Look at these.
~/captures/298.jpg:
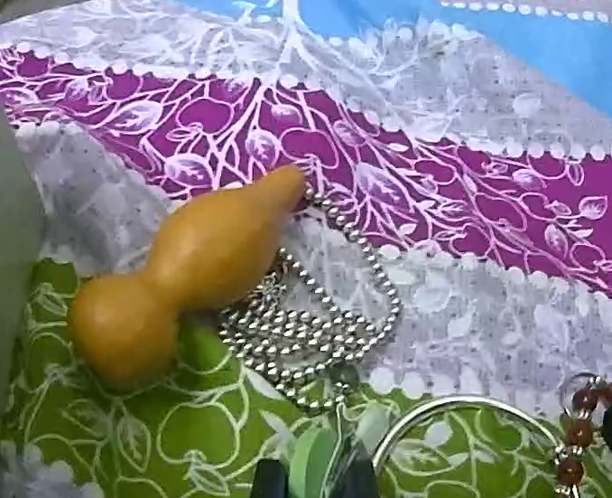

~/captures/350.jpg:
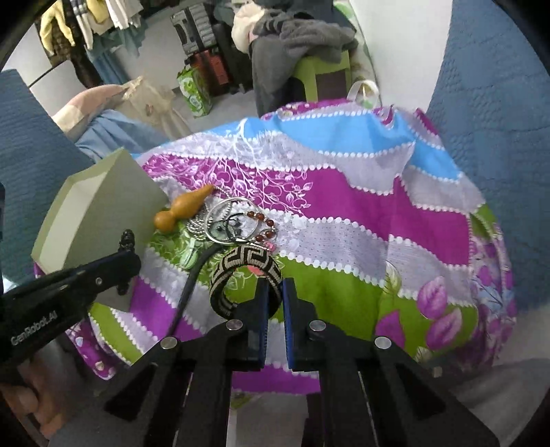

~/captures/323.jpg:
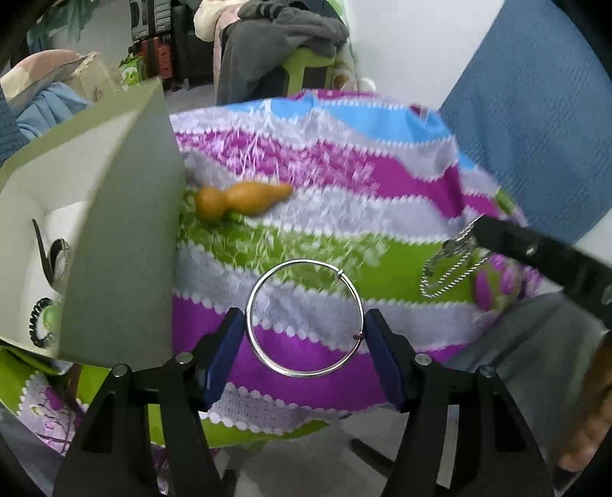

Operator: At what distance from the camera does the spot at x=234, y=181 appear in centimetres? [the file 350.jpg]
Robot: The camera is 27.1 centimeters from the spot at x=234, y=181.
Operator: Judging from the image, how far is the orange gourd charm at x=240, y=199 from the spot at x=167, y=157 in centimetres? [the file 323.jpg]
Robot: I'd say 6.7 centimeters.
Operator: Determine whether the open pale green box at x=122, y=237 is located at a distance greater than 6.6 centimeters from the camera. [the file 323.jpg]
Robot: Yes.
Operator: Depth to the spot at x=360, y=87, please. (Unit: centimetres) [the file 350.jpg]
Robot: Roughly 43.0 centimeters from the viewpoint.
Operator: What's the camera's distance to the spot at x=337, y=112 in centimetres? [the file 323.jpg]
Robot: Close to 28.2 centimeters.
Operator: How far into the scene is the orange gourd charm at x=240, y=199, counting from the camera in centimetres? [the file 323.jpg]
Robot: Roughly 17.3 centimeters from the viewpoint.
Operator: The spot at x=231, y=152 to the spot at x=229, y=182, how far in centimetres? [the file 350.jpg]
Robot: Around 5.5 centimeters.
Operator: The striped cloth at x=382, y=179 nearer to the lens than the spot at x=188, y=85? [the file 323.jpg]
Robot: Yes.
